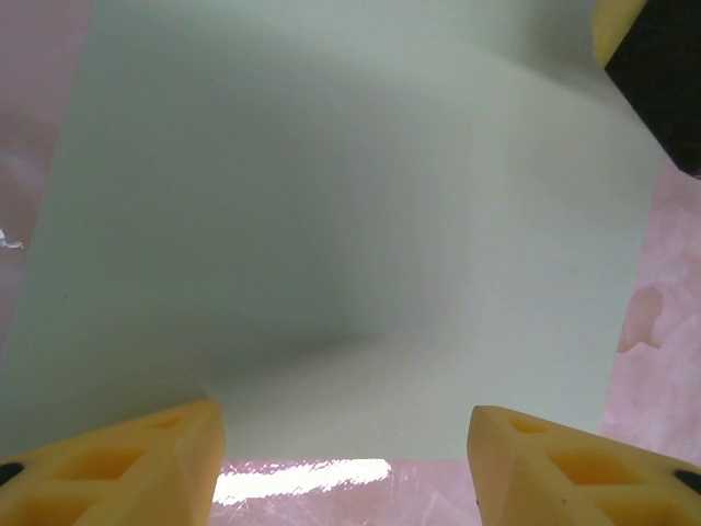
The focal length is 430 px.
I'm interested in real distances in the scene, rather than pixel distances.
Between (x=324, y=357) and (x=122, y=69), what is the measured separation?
0.076 m

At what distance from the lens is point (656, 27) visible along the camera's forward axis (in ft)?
0.252

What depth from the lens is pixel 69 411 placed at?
0.084 metres

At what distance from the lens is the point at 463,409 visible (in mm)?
134

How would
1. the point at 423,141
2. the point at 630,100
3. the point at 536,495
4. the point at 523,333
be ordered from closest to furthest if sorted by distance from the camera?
the point at 536,495
the point at 630,100
the point at 423,141
the point at 523,333

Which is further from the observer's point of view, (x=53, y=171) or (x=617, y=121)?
(x=617, y=121)

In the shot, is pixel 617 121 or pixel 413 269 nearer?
pixel 413 269

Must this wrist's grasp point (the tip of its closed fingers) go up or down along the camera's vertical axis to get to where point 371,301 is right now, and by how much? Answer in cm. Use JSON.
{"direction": "up", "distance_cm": 2.5}

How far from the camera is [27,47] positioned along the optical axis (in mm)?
75

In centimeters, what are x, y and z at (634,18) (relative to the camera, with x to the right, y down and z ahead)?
(5.4, -4.6, 7.9)

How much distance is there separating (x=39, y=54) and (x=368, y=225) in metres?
0.075

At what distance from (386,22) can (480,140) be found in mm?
42

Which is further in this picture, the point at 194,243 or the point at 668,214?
the point at 668,214

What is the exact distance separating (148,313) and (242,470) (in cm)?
4.4

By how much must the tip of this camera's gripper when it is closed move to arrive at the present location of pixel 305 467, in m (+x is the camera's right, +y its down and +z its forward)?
(-0.011, 0.017, 0.016)

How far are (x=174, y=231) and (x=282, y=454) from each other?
0.196 feet

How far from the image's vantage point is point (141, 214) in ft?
0.282

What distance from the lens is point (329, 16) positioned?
0.100m

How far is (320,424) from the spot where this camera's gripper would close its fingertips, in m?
0.019

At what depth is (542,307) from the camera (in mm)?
146

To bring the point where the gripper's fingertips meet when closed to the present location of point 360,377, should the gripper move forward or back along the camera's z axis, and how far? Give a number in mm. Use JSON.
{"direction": "forward", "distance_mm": 21}

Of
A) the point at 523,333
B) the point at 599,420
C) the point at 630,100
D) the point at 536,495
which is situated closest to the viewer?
the point at 536,495

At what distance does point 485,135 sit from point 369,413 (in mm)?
86

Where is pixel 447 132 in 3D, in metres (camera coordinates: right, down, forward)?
(0.029, -0.037, 0.119)

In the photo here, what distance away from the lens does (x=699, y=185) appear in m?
0.187

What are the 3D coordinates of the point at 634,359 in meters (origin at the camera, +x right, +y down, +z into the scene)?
(0.121, 0.039, 0.178)

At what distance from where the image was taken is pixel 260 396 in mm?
102
